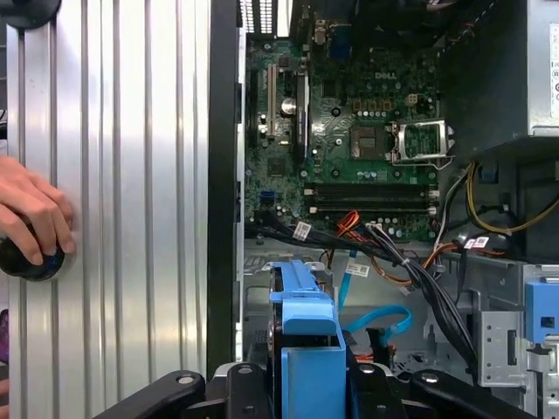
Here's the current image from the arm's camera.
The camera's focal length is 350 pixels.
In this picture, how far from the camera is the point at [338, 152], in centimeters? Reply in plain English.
The range from the camera to the point at [338, 152] is 42.0 cm.
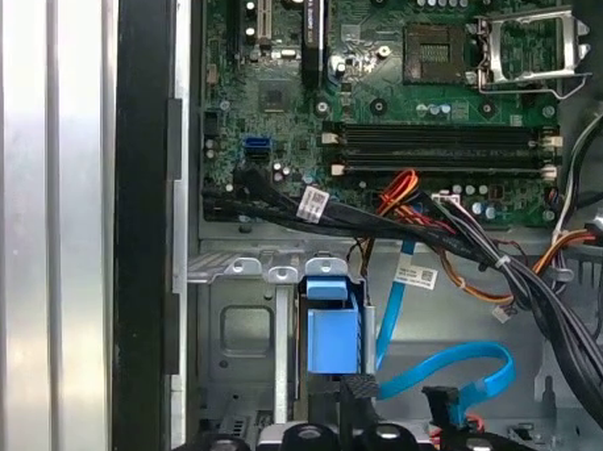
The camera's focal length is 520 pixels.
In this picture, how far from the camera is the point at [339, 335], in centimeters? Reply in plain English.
The range from the camera to the point at [339, 335] is 21.9 cm.
